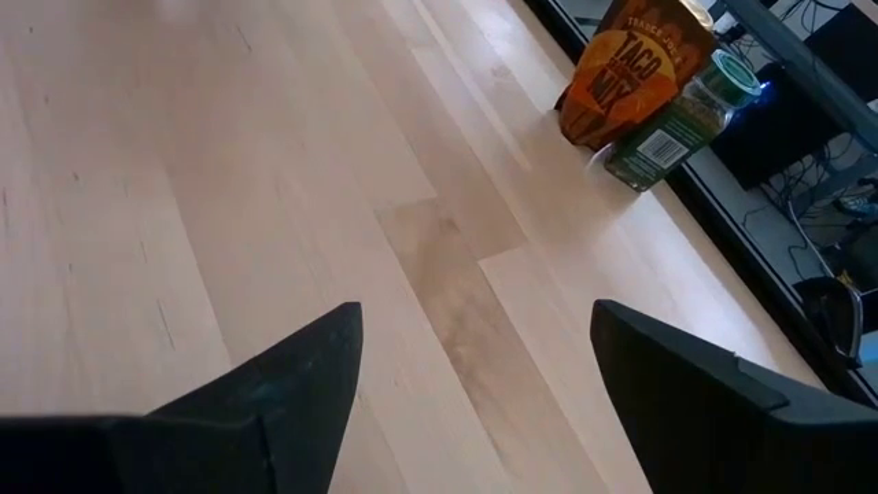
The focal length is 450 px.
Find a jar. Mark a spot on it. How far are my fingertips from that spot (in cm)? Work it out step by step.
Where the fingertips would meet: pixel (479, 321), depth ≈ 10.9 cm
Jar: pixel (683, 125), depth ≈ 32.2 cm
Forward = object depth - fingertip depth = 32.2 - 10.9 = 21.3 cm
Right of the fingertips ≈ 17.0 cm
Down from the fingertips ≈ -10.6 cm
Distance = sqrt(forward^2 + right^2 + down^2) = sqrt(21.3^2 + 17.0^2 + (-10.6)^2) = 29.2 cm
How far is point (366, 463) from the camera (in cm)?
18.7
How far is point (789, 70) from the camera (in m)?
2.23
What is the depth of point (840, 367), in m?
0.34
